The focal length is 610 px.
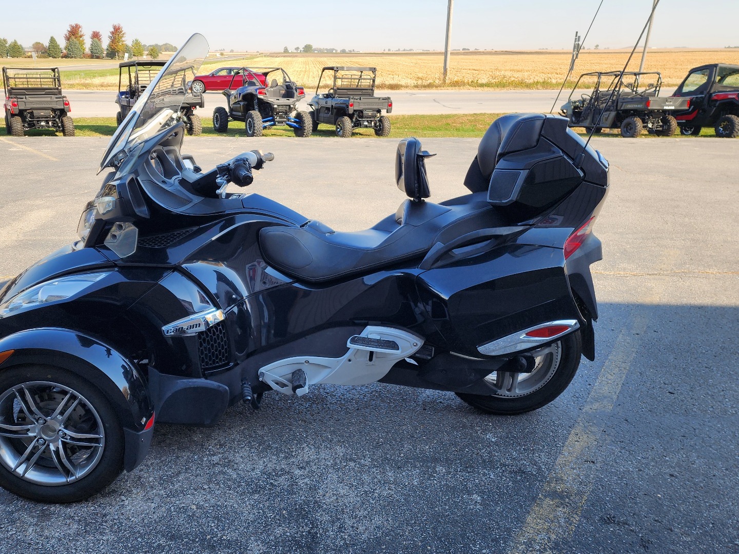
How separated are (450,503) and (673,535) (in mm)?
870

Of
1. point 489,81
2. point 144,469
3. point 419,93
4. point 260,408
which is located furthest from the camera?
point 489,81

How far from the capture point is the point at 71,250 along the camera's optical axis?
2.70m

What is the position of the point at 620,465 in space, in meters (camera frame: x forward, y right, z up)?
(2.95, 1.18, -0.89)

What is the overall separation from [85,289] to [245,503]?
114cm

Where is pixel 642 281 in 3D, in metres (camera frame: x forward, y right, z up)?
(5.56, 2.41, -0.04)

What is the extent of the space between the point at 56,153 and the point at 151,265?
11.1 meters

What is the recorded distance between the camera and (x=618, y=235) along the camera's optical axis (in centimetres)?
701

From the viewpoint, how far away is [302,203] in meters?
7.96

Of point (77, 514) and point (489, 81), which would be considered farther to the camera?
point (489, 81)

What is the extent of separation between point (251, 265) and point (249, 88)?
14271mm

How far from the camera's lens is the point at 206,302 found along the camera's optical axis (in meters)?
2.58

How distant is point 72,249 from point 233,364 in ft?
3.02

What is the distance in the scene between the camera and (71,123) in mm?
14970

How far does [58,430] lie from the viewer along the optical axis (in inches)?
96.4

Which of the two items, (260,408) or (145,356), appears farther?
(260,408)

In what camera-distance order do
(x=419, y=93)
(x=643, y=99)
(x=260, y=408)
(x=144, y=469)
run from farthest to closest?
(x=419, y=93) → (x=643, y=99) → (x=260, y=408) → (x=144, y=469)

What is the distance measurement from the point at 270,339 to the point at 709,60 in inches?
3234

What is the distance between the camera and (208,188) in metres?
2.59

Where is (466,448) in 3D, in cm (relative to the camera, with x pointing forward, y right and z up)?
(304, 48, -85)

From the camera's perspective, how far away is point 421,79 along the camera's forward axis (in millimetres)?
45616

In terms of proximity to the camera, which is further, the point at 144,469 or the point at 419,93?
the point at 419,93

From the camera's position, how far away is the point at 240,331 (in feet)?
8.86
